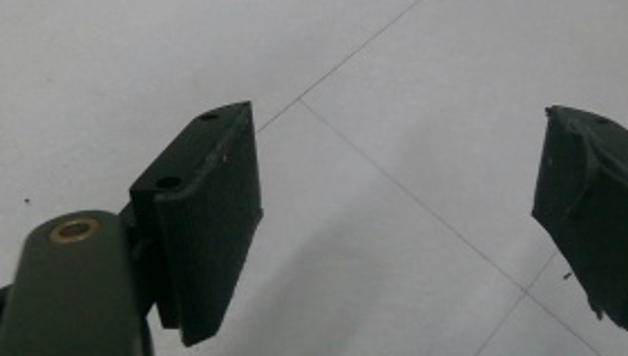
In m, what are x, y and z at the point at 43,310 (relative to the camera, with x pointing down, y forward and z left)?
(0.016, 0.063, 0.033)

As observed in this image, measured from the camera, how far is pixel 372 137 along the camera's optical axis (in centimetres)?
15.1

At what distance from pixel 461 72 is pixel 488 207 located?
5.0 centimetres

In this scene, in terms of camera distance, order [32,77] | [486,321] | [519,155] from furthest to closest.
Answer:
[32,77]
[519,155]
[486,321]

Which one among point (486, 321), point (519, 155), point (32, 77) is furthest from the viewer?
point (32, 77)

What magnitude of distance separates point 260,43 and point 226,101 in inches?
1.01

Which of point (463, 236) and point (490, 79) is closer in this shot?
point (463, 236)

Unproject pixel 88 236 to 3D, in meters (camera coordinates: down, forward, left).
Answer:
(0.009, 0.077, 0.034)

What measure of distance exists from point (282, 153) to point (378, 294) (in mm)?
52

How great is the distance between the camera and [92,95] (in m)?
0.164

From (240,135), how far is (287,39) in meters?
0.080

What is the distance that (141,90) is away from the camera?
164 mm

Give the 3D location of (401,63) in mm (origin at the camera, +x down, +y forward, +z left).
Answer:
(-39, 163, -30)

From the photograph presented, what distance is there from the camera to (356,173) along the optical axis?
0.146m

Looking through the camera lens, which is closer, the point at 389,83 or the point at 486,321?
the point at 486,321

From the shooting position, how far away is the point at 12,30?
17.8 centimetres

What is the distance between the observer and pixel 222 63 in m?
0.167

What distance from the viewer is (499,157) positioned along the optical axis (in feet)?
0.478

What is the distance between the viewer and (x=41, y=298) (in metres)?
0.065

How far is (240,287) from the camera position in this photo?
134 millimetres

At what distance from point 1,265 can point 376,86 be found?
0.396 feet

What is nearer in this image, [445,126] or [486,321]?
[486,321]
